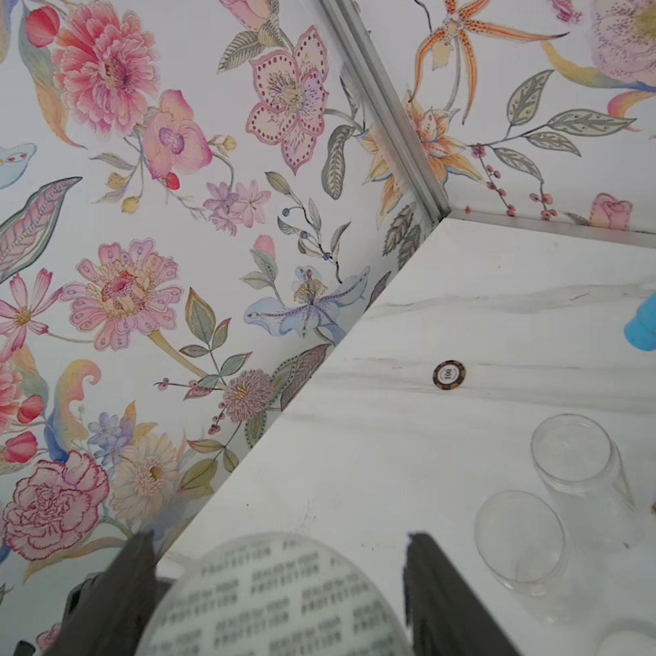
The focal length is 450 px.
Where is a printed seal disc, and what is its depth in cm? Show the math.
Position in the image: (271, 629)
Edges: (145, 631), (404, 631)
Span in pixels = 404 − 145 = 259 px
Actual span ≈ 4.6 cm
Distance from the camera = focal length × actual span ÷ span in pixels = 450 × 4.6 ÷ 259 = 8.0 cm
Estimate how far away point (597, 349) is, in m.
0.470
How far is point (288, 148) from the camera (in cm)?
67.0
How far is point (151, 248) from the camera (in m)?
0.617
